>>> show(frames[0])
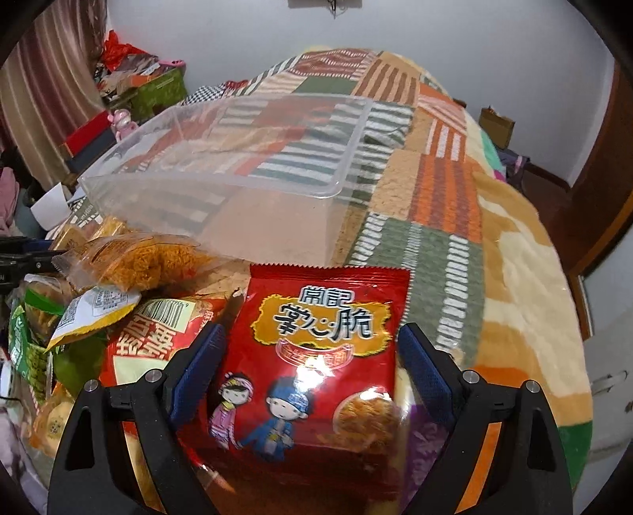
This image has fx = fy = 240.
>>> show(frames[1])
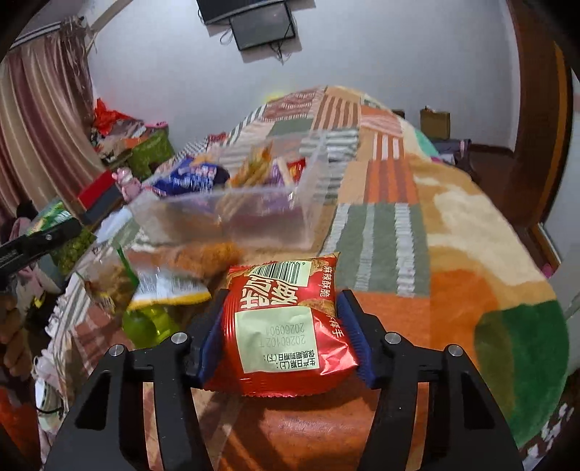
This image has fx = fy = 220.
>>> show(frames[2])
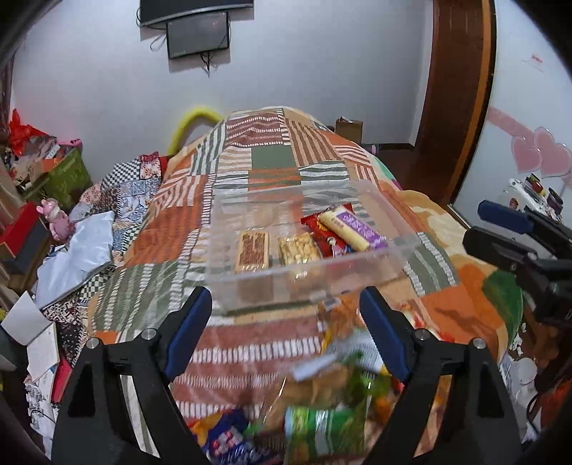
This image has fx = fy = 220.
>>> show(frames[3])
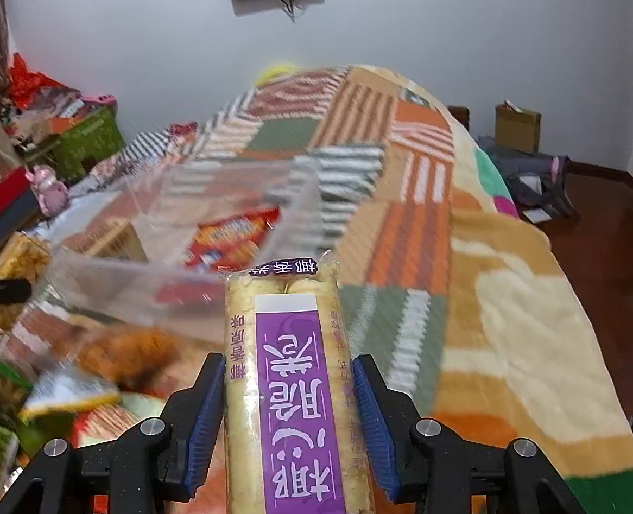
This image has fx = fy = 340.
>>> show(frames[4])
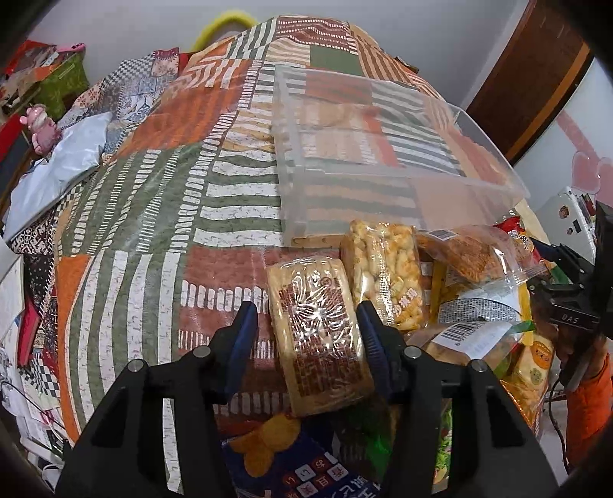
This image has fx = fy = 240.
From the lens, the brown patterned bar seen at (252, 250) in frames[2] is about 255 mm away.
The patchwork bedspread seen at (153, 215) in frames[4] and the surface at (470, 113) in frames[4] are 2542 mm apart.
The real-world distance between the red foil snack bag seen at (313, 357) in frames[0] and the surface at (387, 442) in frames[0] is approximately 50 mm.
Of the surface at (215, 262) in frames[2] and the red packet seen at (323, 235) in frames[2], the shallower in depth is the surface at (215, 262) in frames[2].
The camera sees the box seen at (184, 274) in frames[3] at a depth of 189 mm.
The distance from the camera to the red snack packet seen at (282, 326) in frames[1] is 88 mm.
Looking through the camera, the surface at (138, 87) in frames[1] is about 1279 mm away.
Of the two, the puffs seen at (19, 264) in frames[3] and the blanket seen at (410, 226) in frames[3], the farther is the blanket.
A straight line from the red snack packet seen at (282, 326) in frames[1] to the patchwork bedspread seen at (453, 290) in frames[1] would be 142 mm long.
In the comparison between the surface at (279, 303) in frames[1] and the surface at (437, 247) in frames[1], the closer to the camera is the surface at (279, 303) in frames[1].
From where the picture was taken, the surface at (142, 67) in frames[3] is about 1400 mm away.
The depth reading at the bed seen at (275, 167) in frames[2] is 516 mm.
